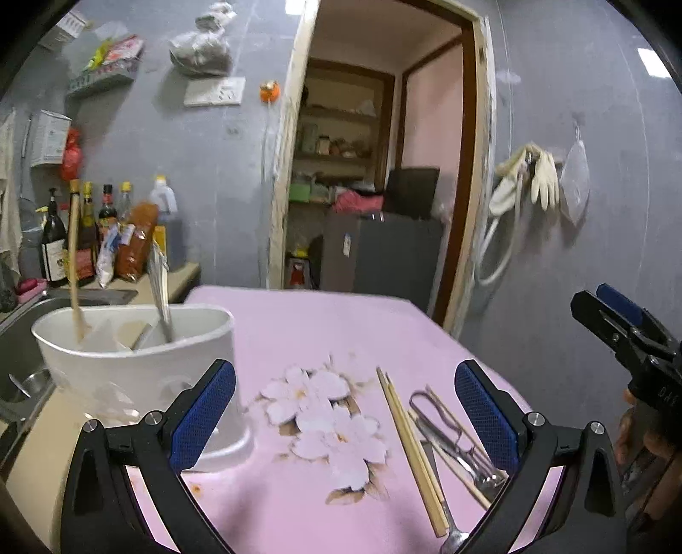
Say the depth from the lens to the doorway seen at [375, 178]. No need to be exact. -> 193 cm
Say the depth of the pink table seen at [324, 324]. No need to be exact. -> 43 cm
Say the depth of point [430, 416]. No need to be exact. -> 26 cm
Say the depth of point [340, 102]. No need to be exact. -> 173 cm
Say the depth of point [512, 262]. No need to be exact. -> 83 cm
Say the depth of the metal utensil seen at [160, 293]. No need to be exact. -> 17 cm
